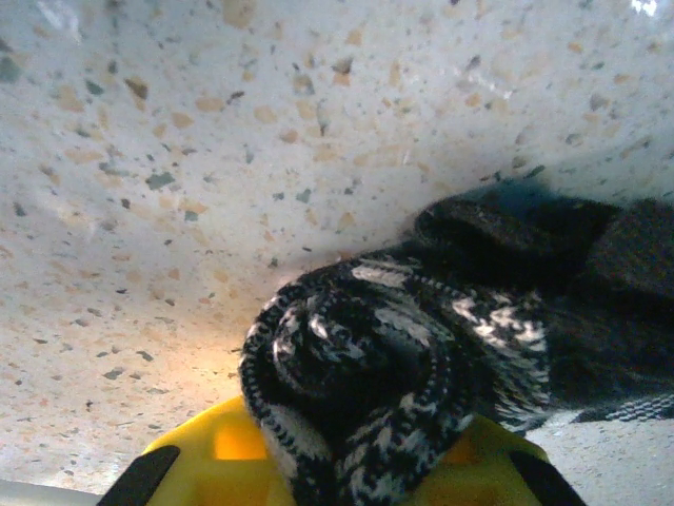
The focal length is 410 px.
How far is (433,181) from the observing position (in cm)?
6.5

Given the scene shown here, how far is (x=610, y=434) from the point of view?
0.16 m

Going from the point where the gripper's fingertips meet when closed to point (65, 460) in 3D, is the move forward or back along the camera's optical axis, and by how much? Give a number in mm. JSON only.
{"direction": "forward", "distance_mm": 22}

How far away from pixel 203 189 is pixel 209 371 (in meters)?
0.05

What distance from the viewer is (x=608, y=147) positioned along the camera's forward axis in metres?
0.06

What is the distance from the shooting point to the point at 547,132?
6.1 cm

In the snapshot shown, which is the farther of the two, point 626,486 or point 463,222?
point 626,486

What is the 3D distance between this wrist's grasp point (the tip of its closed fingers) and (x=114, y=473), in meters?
0.09

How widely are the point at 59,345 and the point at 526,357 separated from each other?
86 mm

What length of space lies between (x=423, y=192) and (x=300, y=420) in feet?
0.14

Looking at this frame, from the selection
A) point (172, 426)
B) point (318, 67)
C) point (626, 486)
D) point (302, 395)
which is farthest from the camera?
point (626, 486)

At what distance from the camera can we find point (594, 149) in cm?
6.4

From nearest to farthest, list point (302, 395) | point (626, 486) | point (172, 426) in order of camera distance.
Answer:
point (302, 395) → point (172, 426) → point (626, 486)

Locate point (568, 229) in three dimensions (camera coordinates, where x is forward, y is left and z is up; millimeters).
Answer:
(69, -39, 4)

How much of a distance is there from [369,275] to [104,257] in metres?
0.04

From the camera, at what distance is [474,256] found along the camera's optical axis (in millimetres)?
70

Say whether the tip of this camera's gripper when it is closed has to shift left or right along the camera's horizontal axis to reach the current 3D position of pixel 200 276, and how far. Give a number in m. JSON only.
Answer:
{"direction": "left", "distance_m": 0.025}

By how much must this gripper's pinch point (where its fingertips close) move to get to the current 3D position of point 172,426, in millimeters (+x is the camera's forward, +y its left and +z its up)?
(17, 46, -13)

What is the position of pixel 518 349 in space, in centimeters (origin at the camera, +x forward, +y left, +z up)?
(6.2, -2.8, -1.5)

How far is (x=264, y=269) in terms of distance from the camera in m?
0.07

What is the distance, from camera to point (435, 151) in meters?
0.06

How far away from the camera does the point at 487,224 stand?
6.6 centimetres

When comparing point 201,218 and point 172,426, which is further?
point 172,426

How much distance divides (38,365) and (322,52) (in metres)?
0.08

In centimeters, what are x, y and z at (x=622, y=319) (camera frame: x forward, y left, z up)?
(5.9, -4.2, -1.0)

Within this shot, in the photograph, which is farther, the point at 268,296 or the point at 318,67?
the point at 268,296
